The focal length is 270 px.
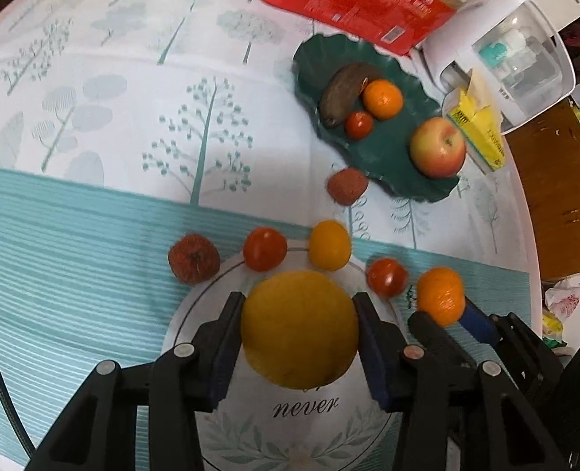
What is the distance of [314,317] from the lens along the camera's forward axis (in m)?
0.100

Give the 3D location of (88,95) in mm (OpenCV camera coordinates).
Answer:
(-173, -118, 162)

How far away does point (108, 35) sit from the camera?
7.08 inches

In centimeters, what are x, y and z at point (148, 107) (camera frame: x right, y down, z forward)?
(-11.6, -10.3, 18.3)

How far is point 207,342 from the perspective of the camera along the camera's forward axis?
0.287 ft

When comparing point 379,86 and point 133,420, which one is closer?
point 133,420

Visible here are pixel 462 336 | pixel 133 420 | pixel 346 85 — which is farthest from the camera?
pixel 462 336

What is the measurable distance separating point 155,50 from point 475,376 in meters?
0.325

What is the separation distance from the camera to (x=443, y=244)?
0.279 meters

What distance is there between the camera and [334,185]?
212 millimetres

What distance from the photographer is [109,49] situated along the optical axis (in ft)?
0.583

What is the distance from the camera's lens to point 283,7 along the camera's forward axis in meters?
0.290

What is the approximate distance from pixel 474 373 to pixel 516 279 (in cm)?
45.3

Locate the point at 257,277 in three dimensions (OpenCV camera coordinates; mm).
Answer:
(-23, 29, 185)

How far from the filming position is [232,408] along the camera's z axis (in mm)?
152

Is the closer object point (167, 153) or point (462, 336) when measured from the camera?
point (167, 153)

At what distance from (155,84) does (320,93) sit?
0.505ft

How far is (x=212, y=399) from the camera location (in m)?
0.067

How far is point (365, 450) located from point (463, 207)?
31.9 cm

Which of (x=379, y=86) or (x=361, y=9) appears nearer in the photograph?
(x=379, y=86)

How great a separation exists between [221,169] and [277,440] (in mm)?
205

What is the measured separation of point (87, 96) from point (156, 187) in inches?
4.58

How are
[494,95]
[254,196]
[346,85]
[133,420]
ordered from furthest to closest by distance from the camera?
[494,95] → [346,85] → [254,196] → [133,420]
